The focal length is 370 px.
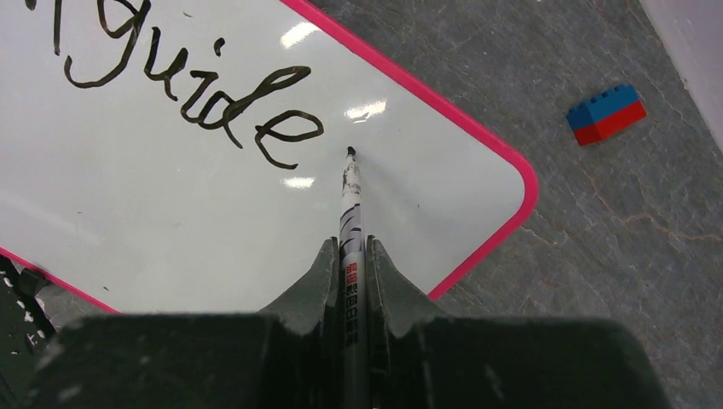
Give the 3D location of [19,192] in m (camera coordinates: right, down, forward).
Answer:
(-0.230, -0.009, 0.247)

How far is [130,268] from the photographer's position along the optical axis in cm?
26.1

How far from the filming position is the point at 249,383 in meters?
0.03

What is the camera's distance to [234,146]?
7.52 inches

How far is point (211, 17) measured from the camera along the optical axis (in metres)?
0.17

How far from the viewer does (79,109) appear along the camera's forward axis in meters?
0.20

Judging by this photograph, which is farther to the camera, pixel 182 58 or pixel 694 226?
pixel 694 226

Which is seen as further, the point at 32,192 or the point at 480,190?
the point at 32,192

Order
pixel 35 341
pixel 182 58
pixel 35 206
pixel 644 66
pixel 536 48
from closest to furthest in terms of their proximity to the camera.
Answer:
pixel 182 58 → pixel 35 206 → pixel 35 341 → pixel 536 48 → pixel 644 66

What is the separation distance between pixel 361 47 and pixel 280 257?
126 mm

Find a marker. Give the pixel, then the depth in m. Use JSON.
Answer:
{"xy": [350, 204], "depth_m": 0.147}

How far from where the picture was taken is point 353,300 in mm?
93

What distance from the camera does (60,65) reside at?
192mm

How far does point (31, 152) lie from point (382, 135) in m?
0.22

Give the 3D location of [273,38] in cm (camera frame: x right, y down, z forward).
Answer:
(-3.8, -7.4, 16.3)

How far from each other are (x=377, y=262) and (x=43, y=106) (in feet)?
0.72

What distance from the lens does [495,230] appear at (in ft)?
0.60

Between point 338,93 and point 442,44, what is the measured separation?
0.884 ft
